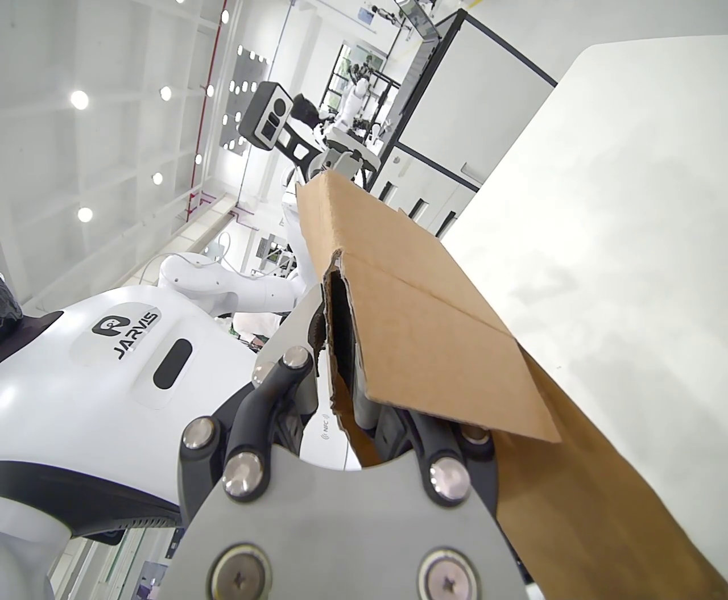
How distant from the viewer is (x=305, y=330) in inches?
4.15

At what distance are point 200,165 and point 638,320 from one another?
703.6 cm

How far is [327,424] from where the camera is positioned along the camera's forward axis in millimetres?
411

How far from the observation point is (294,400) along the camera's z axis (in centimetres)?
8.5

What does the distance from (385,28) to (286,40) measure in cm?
196.8

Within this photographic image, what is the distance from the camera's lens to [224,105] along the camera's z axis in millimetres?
5491

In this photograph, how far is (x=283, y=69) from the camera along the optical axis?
17.668ft

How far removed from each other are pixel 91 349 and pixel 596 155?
72.8 centimetres

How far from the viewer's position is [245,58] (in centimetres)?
526.7

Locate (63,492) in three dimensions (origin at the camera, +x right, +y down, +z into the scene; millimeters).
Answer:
(-256, 178, 226)

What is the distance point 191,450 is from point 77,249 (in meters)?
5.396

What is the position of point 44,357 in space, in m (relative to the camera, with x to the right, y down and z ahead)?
(-0.309, 0.064, 0.262)

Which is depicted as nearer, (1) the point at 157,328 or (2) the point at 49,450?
(2) the point at 49,450

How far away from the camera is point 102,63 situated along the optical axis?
3.114 metres

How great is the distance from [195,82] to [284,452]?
6775mm

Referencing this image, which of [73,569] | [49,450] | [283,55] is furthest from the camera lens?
[283,55]

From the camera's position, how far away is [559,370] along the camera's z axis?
1.147ft

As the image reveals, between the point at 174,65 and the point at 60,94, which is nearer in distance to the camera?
the point at 60,94

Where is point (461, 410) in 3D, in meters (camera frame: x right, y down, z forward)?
(0.032, 0.034, 0.077)

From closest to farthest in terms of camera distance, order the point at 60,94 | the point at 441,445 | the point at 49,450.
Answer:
the point at 441,445 < the point at 49,450 < the point at 60,94

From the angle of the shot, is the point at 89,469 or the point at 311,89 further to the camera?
the point at 311,89

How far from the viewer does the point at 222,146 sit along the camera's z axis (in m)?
5.927

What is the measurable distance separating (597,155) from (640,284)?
0.241 m
